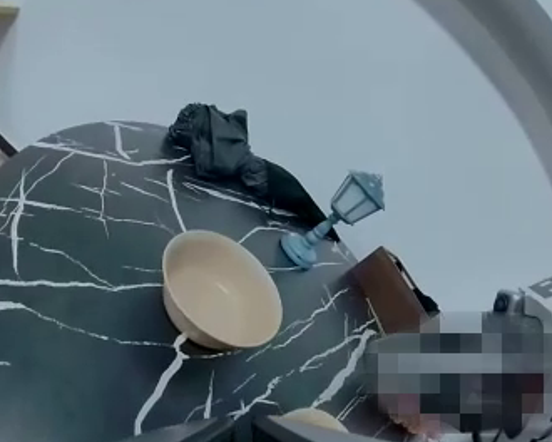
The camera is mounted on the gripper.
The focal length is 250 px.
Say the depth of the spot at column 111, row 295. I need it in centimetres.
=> 17.0 centimetres
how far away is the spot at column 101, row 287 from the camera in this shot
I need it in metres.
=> 0.169 metres
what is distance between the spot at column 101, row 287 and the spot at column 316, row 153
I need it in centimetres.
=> 64.8 centimetres
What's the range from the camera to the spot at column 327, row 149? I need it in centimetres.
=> 71.1 centimetres
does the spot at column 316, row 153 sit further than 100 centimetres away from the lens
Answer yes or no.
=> no
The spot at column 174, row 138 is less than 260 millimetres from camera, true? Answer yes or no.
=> no
